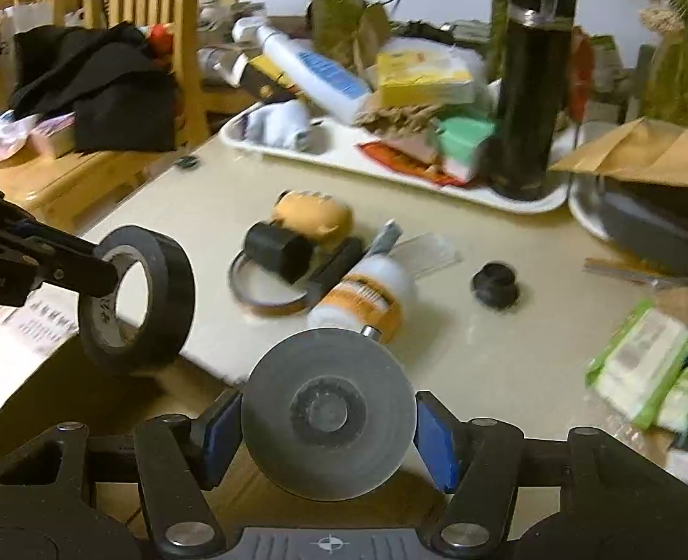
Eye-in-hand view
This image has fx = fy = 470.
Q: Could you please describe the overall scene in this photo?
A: A gripper is holding a round grey object over a cluttered, pale tabletop, with an open cardboard box below. Another arm at the left holds a roll of black tape, and several small items lie in the middle of the table. Behind them are a white tray full of assorted things and a wooden chair with dark cloth on it.
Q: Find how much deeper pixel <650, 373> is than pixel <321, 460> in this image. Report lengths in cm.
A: 13.6
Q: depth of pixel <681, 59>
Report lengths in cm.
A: 40.2
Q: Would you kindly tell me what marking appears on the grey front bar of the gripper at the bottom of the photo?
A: It has a small, light-coloured crosshair-like symbol with a circle at its centre.
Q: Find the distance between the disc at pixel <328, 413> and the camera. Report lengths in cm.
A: 12.7
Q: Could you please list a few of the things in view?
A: Gripper, black tape, white bottle, tray, wooden chair, cardboard box
